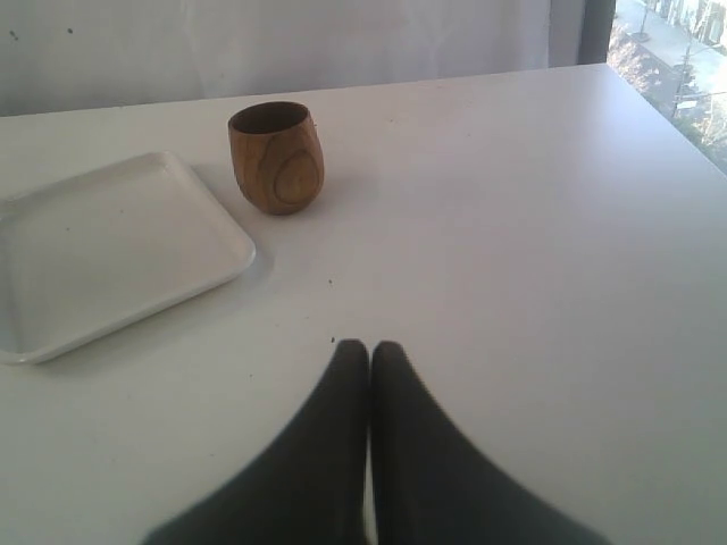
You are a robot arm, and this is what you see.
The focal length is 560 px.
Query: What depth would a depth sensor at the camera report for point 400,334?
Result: 14.2 inches
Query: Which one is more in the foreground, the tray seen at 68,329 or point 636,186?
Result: the tray seen at 68,329
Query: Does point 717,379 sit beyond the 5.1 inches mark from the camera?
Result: yes
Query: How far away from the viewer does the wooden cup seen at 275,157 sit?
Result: 18.4 inches
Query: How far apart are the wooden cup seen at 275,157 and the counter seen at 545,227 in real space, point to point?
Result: 8.9 inches
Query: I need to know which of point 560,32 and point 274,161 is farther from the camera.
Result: point 560,32
